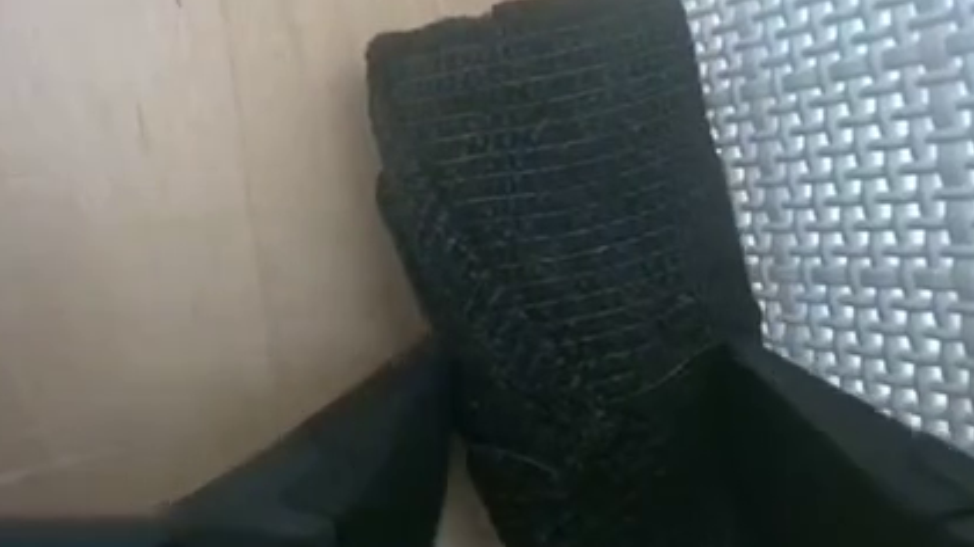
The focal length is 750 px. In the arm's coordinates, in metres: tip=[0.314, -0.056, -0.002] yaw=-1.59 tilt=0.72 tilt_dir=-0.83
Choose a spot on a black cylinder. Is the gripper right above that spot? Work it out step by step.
Black cylinder: at (550, 279)
Spot straight below the gripper: (580, 383)
Error right in the image ≈ -0.013 m
Error up in the image ≈ 0.014 m
Image right, in the arm's axes = (cos(yaw), sin(yaw)) = (cos(-1.59), sin(-1.59)) = (-0.019, -1.000)
Image up, in the arm's axes = (-sin(yaw), cos(yaw)) = (1.000, -0.019)
Move = error right × image right + error up × image up = -0.013 × (-0.019, -1.000) + 0.014 × (1.000, -0.019) = (0.014, 0.013) m
Target = tip + move = (0.314, -0.056) + (0.014, 0.013) = (0.328, -0.043) m
Length of the move = √(0.014² + 0.013²) = 0.019 m
Lined up (within 0.02 m)? 0.019 < 0.02, so yes
